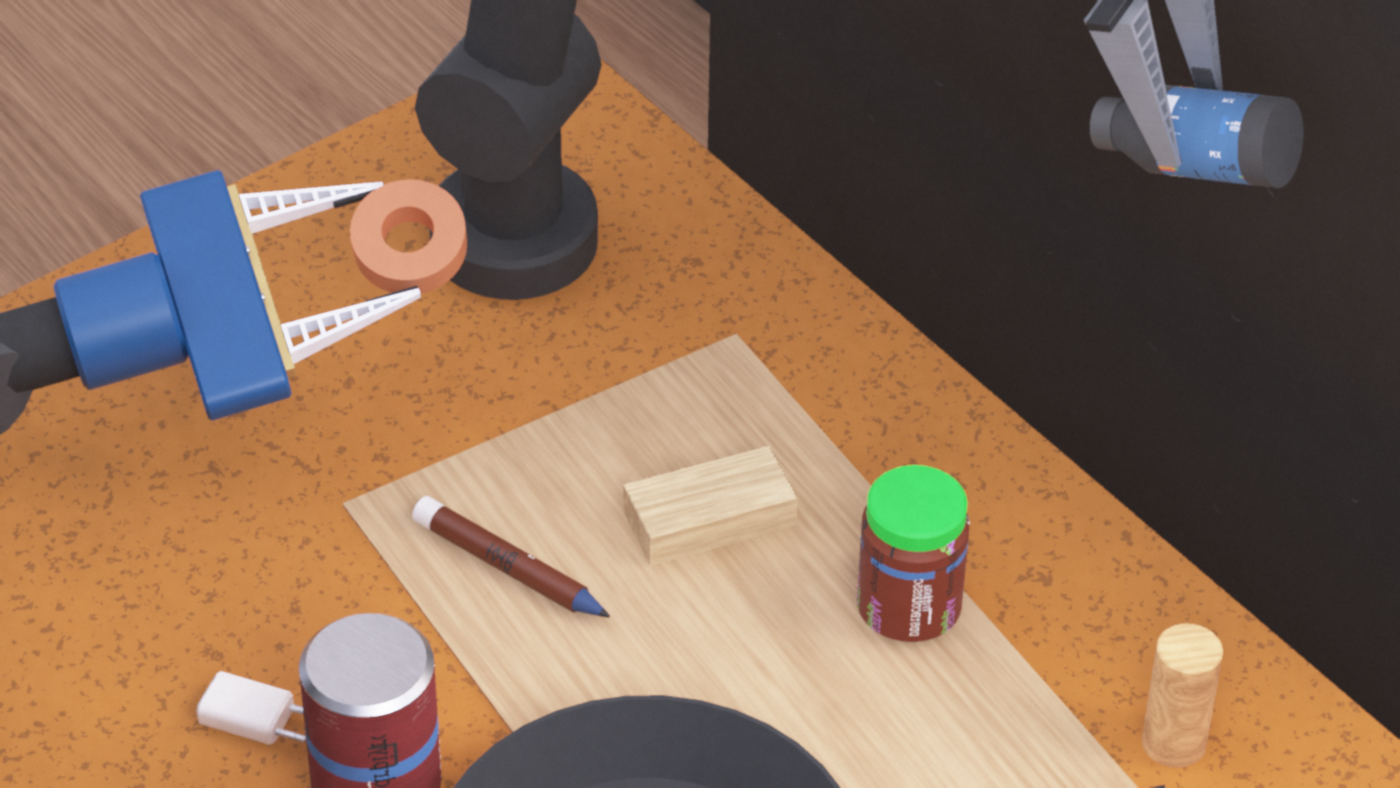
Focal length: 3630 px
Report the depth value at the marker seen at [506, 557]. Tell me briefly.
216 cm.
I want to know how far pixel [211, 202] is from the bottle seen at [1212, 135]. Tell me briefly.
Approximately 61 cm.
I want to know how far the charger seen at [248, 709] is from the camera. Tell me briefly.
Maybe 208 cm.
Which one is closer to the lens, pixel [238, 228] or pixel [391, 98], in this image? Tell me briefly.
Pixel [238, 228], it seems.
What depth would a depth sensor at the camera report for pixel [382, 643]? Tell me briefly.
About 199 cm from the camera.
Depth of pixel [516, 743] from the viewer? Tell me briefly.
Somewhere near 203 cm.
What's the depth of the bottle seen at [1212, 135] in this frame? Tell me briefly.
It's 200 cm away.
